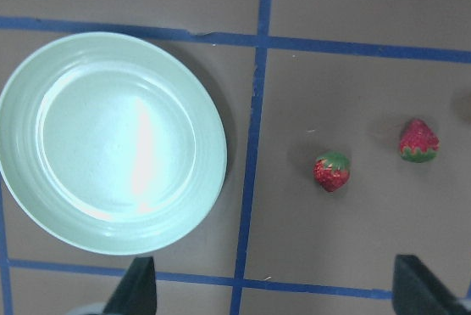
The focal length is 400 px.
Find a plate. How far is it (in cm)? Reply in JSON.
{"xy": [108, 134], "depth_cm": 35.4}
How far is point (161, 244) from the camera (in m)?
0.37
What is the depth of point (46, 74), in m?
0.33
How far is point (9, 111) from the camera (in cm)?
33.4
